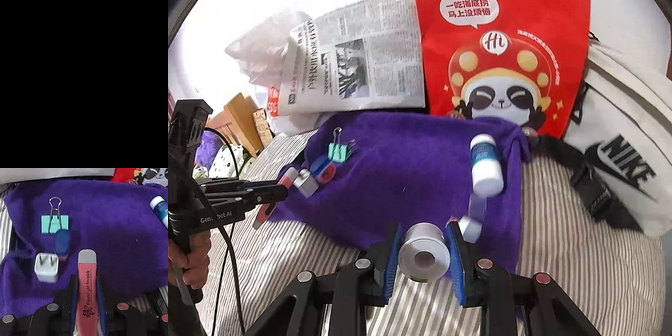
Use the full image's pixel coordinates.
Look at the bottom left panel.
Question: Before I pick it up, is the white plug adapter at (46,267) wider than 0.04 meters?
(A) Yes
(B) No
Answer: (B)

Question: Between the white plug adapter at (46,267) and the purple towel at (112,223), what's closest to the camera?
(A) the white plug adapter
(B) the purple towel
Answer: (A)

